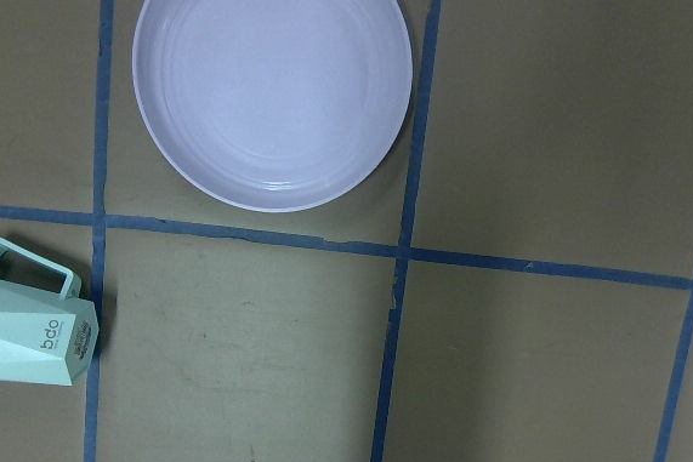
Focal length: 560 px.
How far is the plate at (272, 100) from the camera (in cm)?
40.7
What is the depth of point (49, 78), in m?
0.427
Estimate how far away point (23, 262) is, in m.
0.451
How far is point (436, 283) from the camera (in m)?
0.455
